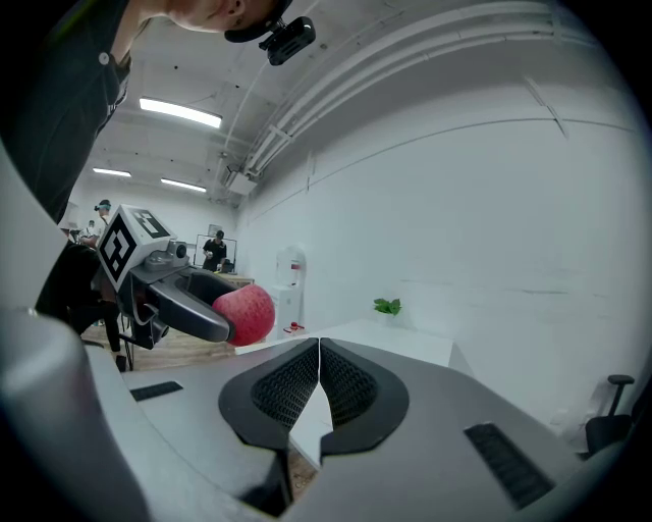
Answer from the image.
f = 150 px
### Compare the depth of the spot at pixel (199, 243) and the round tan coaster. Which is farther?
no round tan coaster in view

